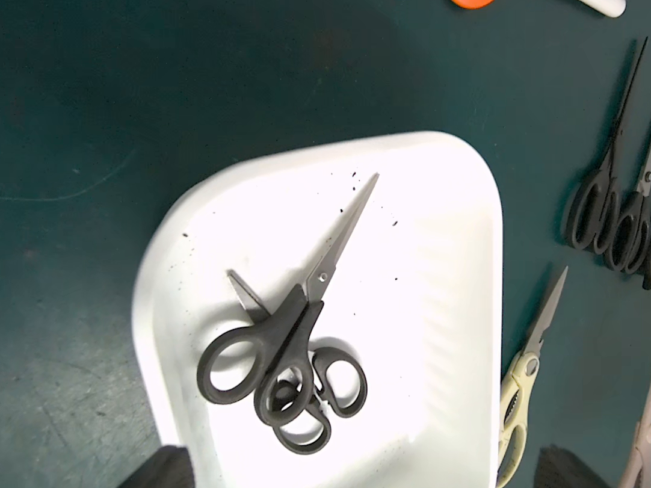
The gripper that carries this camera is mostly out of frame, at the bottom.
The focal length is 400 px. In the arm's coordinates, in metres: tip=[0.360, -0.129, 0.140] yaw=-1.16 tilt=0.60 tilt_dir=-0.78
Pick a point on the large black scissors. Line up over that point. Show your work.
Large black scissors: at (281, 376)
Where the gripper would land: (230, 298)
Gap right in the image ≈ 0.022 m
Gap up in the image ≈ -0.047 m
Image right, in the arm's axes = (cos(yaw), sin(yaw)) = (cos(-1.16), sin(-1.16)) = (0.399, -0.917)
Image up, in the arm's axes = (-sin(yaw), cos(yaw)) = (0.917, 0.399)
Move = gap right × image right + gap up × image up = 0.022 × (0.399, -0.917) + (-0.047) × (0.917, 0.399) = (-0.034, -0.039) m
New position = tip + move = (0.360, -0.129) + (-0.034, -0.039) = (0.326, -0.168) m
Distance to move = √((-0.034)² + (-0.039)²) = 0.052 m
Already lined up (within 0.02 m)? 0.052 ≥ 0.02, so no
